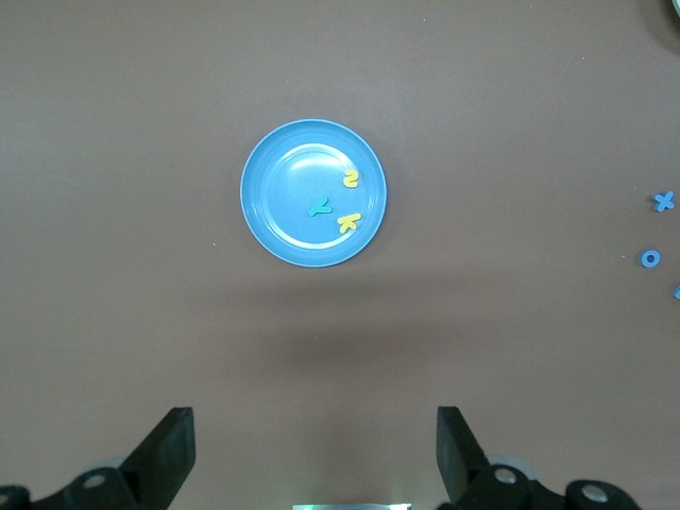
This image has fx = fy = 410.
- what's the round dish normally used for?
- It's normally used for serving or holding food.
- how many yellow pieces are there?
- Two yellow pieces
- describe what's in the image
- A blue plate holding small yellow and green letter-like pieces sits on a plain grey-brown surface, with a few small blue pieces off to the right and two black gripper fingers at the bottom.
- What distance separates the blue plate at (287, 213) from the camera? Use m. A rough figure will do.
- about 0.58m
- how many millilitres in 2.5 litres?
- 2.5 litres is 2500 millilitres.
